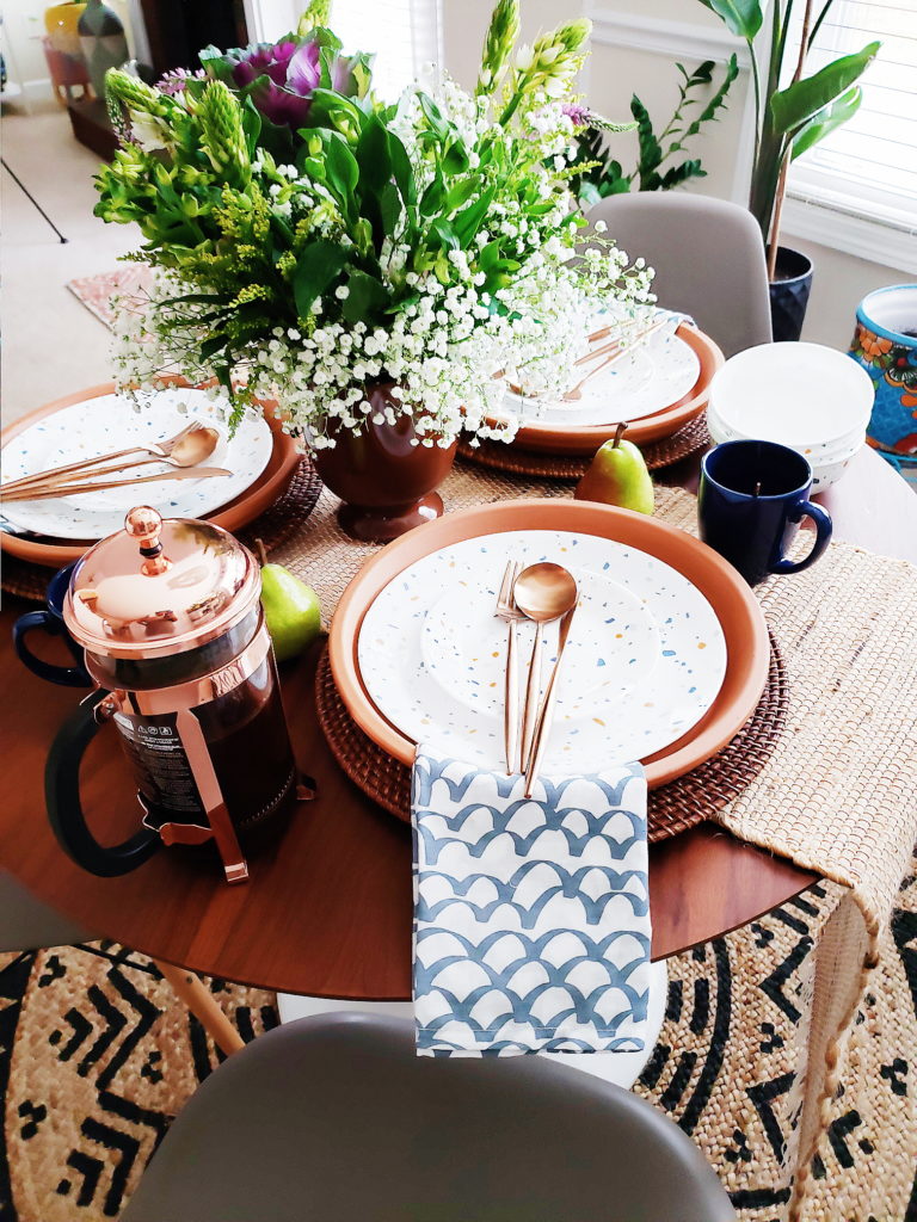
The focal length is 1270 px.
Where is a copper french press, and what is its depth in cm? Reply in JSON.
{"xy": [173, 693], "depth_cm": 75.2}
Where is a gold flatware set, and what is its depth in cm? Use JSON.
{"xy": [539, 609], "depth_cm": 93.4}
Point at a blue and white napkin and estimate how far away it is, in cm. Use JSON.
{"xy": [529, 912], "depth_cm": 77.9}
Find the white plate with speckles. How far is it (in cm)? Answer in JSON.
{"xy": [603, 659], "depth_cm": 90.8}
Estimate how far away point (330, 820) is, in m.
0.861
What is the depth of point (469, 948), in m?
0.765
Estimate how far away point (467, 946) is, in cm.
76.5
